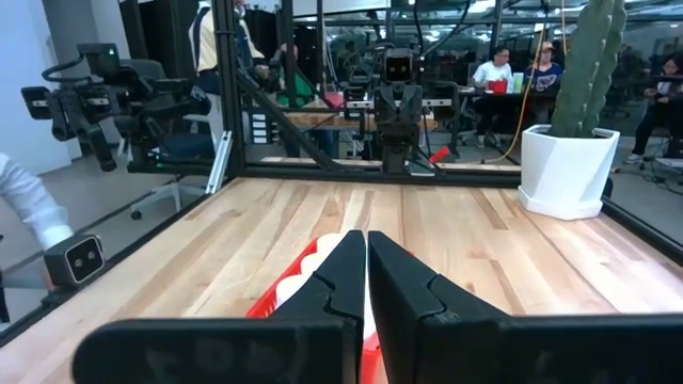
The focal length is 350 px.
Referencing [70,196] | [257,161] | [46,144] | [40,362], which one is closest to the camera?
[40,362]

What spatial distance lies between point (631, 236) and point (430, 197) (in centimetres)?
31.6

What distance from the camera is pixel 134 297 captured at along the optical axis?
1.268 ft

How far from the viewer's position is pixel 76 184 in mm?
3368

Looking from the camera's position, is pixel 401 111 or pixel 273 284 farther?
pixel 401 111

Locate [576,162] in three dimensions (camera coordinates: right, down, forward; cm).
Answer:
(37.4, -4.2, 54.5)

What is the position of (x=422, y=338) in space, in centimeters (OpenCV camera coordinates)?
(1.4, 2.6, 6.1)

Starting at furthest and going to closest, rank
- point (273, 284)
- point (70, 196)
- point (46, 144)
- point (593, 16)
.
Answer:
point (46, 144) → point (70, 196) → point (593, 16) → point (273, 284)

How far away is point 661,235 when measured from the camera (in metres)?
0.489

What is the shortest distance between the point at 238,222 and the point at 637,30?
4.982 m

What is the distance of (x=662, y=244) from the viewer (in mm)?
476

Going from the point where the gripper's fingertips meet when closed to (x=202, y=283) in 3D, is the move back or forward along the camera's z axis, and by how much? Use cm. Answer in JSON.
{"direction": "forward", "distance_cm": 30.4}

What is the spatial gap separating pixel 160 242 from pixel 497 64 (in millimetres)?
3888

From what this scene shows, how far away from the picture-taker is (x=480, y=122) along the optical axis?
3815mm

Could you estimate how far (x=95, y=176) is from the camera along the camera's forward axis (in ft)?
11.771

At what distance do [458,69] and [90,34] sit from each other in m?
4.043

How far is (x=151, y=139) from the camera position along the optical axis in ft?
2.732

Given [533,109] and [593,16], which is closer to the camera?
[593,16]

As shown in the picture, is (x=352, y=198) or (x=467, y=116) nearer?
(x=352, y=198)

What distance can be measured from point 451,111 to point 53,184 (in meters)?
4.098

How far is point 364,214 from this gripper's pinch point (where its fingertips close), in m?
0.499

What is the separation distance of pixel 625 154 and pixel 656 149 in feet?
0.829

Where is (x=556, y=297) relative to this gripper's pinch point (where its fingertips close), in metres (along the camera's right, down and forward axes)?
(0.232, 0.103, 0.277)

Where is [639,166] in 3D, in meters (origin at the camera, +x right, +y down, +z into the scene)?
(3.014, -0.225, 3.459)

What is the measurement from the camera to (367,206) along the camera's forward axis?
0.644 m

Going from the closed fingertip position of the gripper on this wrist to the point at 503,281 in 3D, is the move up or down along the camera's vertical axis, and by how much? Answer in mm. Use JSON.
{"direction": "down", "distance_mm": 93}

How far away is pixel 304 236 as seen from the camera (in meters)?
0.532
